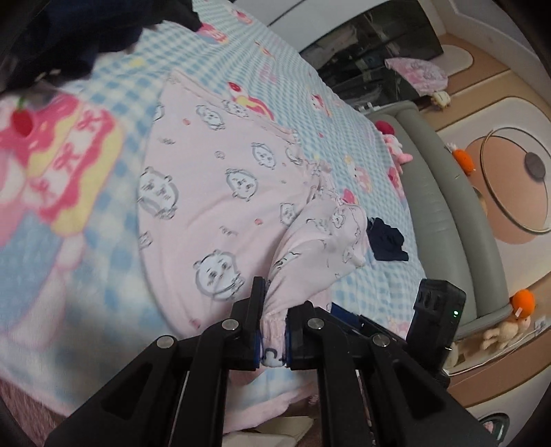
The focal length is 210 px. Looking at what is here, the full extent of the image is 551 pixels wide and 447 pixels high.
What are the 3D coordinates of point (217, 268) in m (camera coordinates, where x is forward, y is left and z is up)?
(0.164, 0.042, -0.031)

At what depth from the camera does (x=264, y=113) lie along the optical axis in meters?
0.354

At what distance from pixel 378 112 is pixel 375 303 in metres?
1.478

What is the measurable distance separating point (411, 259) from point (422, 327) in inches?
25.11

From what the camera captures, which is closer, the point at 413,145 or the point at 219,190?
the point at 219,190

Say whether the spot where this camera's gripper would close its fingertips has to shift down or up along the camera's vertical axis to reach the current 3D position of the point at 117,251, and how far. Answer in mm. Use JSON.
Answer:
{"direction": "up", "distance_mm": 20}

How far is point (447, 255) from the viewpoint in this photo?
74.0cm

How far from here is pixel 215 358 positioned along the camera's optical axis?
0.062 meters

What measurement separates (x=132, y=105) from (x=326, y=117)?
76.3 cm

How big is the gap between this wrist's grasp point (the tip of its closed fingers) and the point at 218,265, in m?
0.053

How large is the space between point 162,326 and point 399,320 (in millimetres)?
539

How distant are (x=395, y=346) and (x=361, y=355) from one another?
1.5 cm

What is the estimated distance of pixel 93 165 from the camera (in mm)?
109

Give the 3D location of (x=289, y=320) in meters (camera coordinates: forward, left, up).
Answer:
(0.092, -0.009, -0.042)

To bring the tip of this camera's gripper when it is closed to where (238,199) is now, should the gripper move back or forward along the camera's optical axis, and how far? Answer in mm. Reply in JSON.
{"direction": "forward", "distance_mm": 79}

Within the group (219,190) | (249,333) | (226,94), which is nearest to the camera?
(249,333)

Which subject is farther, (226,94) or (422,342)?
(226,94)

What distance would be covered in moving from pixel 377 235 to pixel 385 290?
0.162 metres

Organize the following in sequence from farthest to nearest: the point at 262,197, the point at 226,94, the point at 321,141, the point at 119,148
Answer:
1. the point at 321,141
2. the point at 226,94
3. the point at 262,197
4. the point at 119,148

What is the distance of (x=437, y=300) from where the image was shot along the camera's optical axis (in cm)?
14.9

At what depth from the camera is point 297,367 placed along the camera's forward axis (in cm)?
7.1

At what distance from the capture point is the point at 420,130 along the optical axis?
3.450ft

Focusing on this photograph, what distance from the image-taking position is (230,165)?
220 millimetres

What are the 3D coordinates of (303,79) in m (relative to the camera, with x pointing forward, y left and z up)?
(0.746, -0.145, 0.646)

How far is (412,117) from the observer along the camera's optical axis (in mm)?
1120

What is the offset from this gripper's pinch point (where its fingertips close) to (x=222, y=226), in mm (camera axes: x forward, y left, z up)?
(52, 42, 37)

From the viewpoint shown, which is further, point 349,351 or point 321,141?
point 321,141
